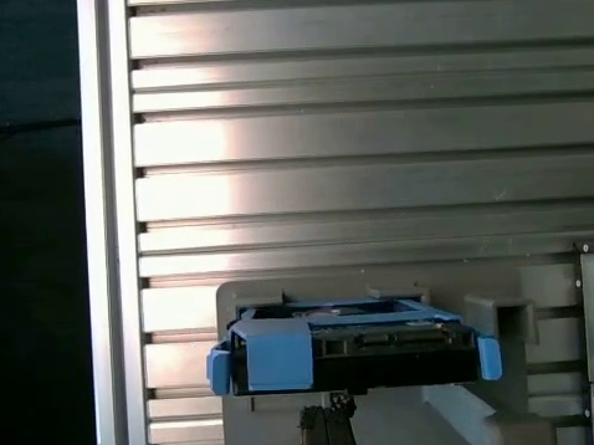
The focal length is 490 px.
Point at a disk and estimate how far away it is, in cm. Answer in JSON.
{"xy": [351, 347], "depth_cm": 19.9}
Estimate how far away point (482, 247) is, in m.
0.357
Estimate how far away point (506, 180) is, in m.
0.358
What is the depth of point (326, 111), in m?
0.357
